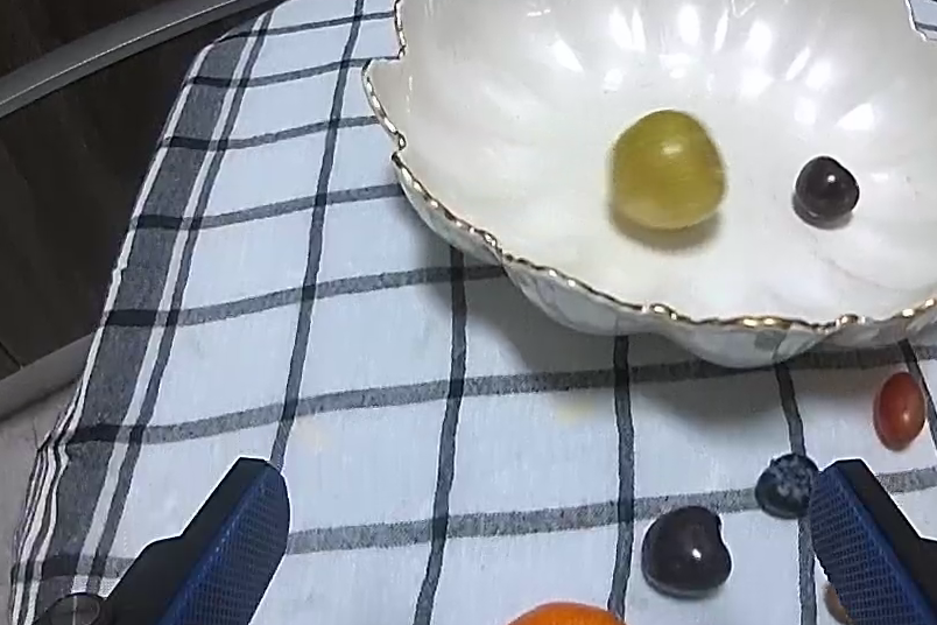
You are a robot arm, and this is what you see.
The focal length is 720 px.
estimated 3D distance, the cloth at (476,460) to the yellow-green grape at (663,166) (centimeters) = 12.5
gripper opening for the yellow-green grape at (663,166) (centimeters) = 4.3
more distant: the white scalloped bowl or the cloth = white scalloped bowl
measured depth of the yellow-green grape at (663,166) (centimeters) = 25.9
